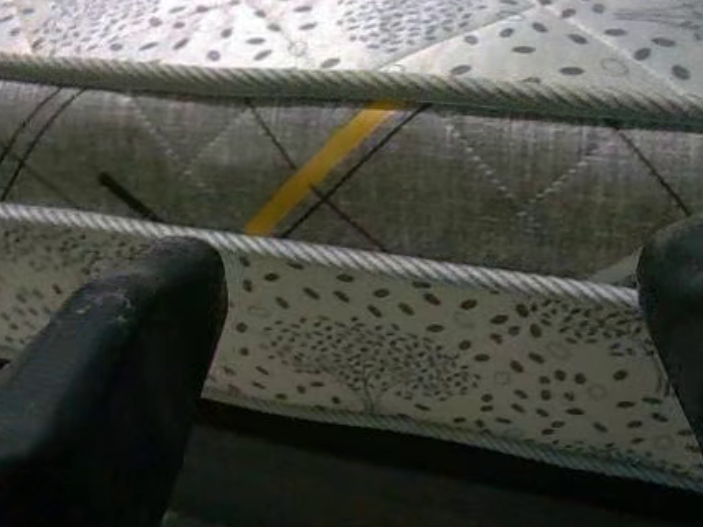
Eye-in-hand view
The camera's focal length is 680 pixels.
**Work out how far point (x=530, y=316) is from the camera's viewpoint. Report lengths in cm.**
26.9 centimetres

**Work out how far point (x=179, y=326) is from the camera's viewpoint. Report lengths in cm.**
8.5 centimetres

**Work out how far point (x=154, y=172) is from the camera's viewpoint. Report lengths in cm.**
28.8 centimetres

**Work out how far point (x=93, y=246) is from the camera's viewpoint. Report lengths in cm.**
32.2 centimetres

